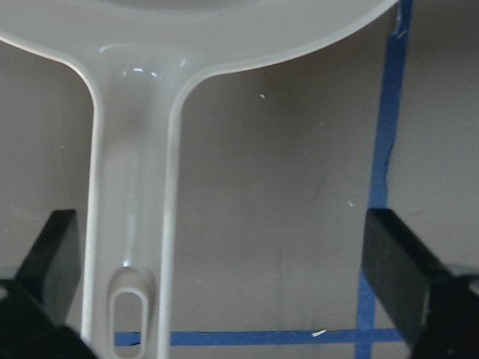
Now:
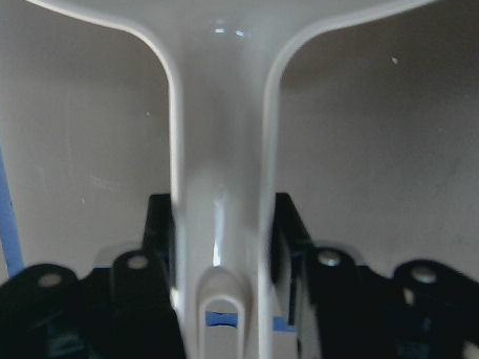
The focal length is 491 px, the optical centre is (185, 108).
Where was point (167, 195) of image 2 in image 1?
[71, 209]
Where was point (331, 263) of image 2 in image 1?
on the gripper
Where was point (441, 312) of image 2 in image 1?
on the gripper
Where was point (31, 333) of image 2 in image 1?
on the gripper
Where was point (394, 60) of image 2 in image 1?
[265, 96]
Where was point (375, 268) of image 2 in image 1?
[267, 277]
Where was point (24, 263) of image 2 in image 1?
out of view
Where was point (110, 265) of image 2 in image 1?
on the gripper
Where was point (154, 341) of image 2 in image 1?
on the gripper
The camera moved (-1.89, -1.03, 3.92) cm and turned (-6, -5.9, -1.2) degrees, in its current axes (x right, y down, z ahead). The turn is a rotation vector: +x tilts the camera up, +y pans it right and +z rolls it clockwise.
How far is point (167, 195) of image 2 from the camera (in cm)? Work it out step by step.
In image 1: (71, 209)
Lens distortion: small
Without the rotation = (71, 209) rotated by (6, 5.9, 1.2) degrees = (123, 153)
Shift in x = 123 − 167 = -44 px
Pixels from centre = 123 − 185 = -62 px
Depth = (focal length × move right − pixels from centre × move ahead) / shift = (491 × (-1.89) − (-62) × 3.92) / (-44) = (-927.99 − (-243.04)) / (-44) = -684.95 / (-44) = 15.6 cm
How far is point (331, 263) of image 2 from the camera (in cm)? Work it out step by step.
In image 1: it moves with the camera, so can't triangulate
Depth ≈ 10.9 cm
